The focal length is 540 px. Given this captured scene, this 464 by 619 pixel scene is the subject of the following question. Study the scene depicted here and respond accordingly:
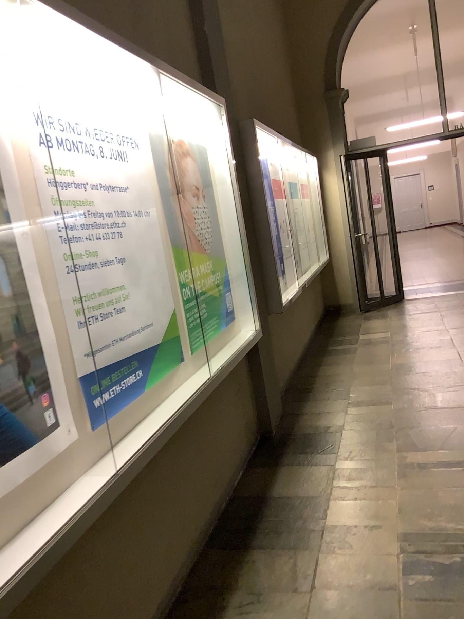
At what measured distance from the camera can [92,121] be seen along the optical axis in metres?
1.96

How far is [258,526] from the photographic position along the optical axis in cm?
263

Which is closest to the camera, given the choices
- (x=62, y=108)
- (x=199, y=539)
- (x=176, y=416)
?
(x=62, y=108)

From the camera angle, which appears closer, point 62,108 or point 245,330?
point 62,108

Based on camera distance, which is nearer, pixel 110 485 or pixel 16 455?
pixel 16 455

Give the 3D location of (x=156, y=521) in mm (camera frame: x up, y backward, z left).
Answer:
(-841, -2161, 300)

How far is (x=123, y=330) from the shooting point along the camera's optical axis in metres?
2.01

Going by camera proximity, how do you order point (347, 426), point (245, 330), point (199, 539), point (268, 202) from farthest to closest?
point (268, 202) > point (347, 426) > point (245, 330) > point (199, 539)

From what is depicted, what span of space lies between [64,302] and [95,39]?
0.87 metres

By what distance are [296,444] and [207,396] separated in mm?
946

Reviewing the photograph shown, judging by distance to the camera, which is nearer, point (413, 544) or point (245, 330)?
point (413, 544)

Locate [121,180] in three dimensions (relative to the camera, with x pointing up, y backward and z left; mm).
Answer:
(511, -2124, 439)

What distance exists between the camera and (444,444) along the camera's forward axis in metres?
3.16

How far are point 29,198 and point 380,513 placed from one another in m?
2.08

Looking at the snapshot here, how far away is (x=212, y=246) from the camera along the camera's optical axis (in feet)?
10.4

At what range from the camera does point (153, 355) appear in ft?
7.31

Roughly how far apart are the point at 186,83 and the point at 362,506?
229 centimetres

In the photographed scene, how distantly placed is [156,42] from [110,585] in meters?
2.46

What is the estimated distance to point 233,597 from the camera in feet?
7.12

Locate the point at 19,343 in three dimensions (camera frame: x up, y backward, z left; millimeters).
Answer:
(-89, -1434, 566)

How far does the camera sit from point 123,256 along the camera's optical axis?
2.07 meters

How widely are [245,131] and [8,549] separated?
11.9 feet

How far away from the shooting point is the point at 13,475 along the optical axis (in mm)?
1345
